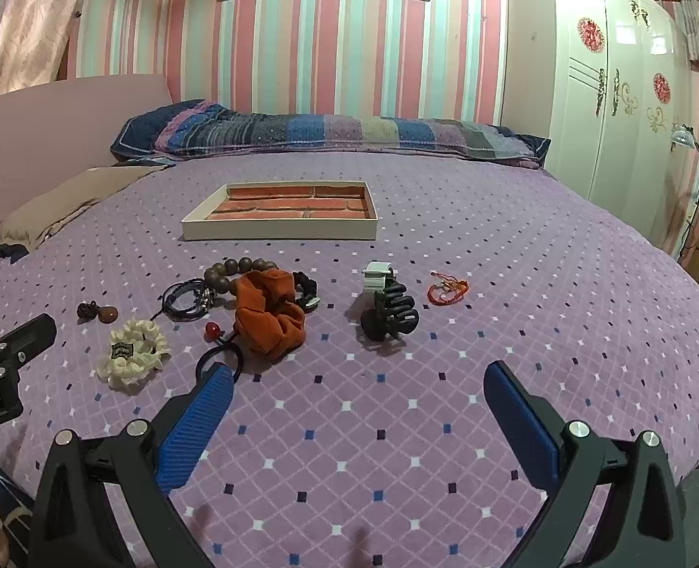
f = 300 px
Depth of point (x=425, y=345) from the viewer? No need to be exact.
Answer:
282 millimeters
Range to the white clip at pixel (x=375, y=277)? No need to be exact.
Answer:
293 millimeters
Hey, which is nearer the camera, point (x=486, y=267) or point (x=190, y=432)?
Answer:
point (x=190, y=432)
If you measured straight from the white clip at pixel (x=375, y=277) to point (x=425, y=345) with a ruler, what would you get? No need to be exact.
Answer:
82 millimeters
